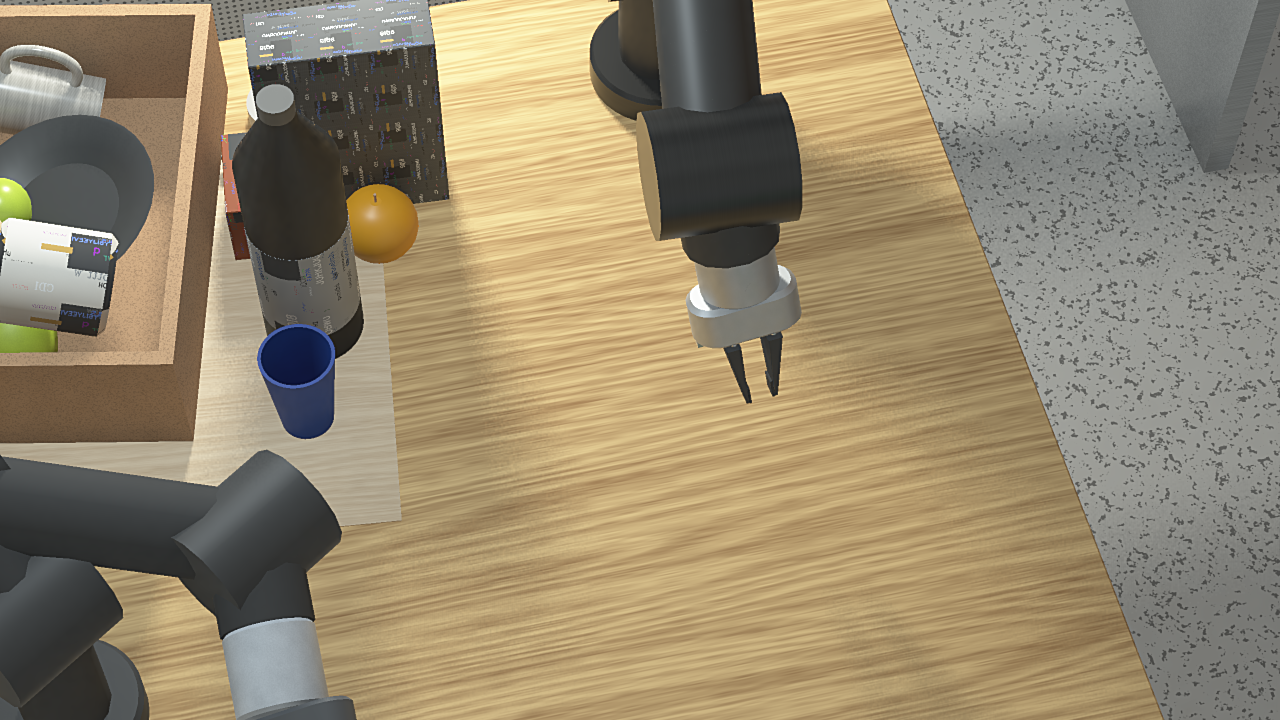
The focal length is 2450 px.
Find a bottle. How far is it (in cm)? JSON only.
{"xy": [298, 222], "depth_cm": 200.3}
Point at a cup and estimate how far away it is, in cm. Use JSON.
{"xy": [300, 378], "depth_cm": 213.0}
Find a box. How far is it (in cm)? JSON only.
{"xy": [361, 86], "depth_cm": 212.6}
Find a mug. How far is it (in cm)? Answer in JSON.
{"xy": [44, 89], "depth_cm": 224.3}
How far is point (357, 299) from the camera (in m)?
2.152
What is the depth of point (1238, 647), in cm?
277.2
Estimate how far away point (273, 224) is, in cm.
200.5
